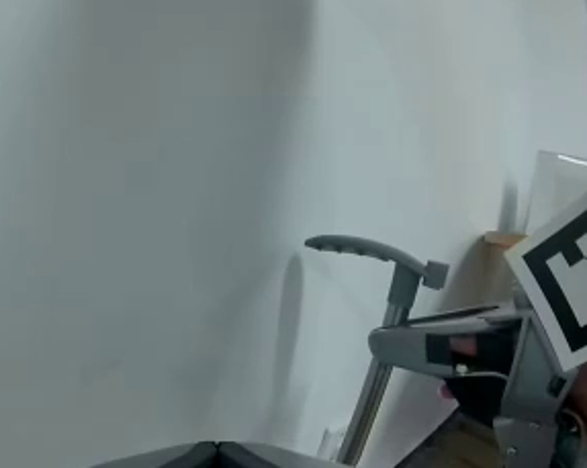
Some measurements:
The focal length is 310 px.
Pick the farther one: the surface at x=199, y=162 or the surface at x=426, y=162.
The surface at x=426, y=162
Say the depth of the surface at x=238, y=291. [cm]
25.0 centimetres
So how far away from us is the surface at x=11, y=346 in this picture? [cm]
12.9 centimetres
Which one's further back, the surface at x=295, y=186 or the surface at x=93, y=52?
The surface at x=295, y=186
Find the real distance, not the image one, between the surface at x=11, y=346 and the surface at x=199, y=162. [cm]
17.7 centimetres
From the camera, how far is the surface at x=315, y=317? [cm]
32.9 centimetres
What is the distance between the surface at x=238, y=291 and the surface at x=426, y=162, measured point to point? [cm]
35.8 centimetres
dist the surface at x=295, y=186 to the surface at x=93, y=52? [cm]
18.7 centimetres
